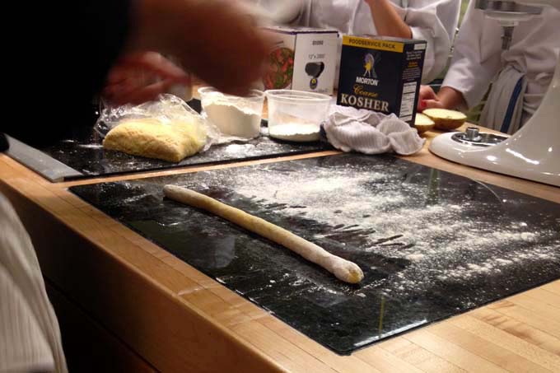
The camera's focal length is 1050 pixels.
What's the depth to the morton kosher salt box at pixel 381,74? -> 2.07m
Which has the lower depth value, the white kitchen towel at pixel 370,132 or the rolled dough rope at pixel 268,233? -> the rolled dough rope
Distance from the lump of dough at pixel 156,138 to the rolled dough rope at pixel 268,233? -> 0.42m
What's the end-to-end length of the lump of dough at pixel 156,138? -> 0.18m
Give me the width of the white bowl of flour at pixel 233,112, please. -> 0.12m
